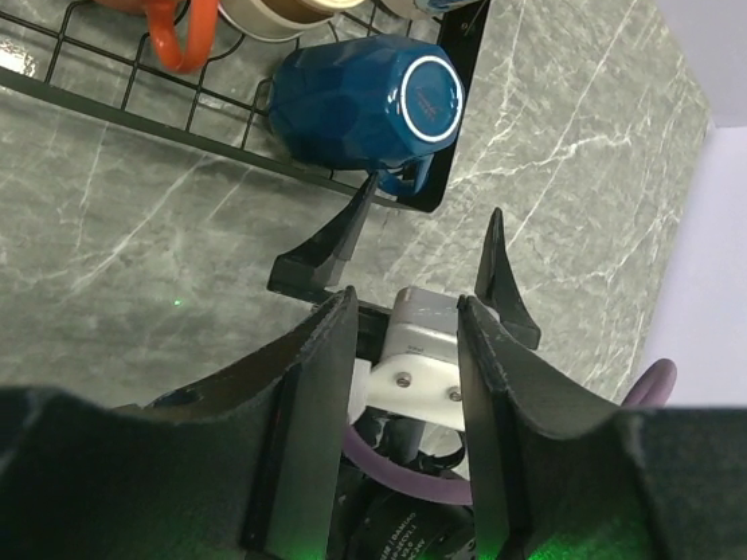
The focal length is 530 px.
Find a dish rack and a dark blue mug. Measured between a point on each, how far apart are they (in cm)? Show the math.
Dish rack: at (58, 28), depth ~ 28.3 cm
Dark blue mug: at (371, 104), depth ~ 28.2 cm
Gap across the image ~ 17.6 cm
Depth gap = 28.3 - 28.2 = 0.1 cm
Total distance = sqrt(gap across the image**2 + depth gap**2) = sqrt(17.6**2 + 0.1**2) = 17.6 cm
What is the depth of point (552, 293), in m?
0.652
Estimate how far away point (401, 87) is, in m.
0.276
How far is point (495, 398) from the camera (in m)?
0.078
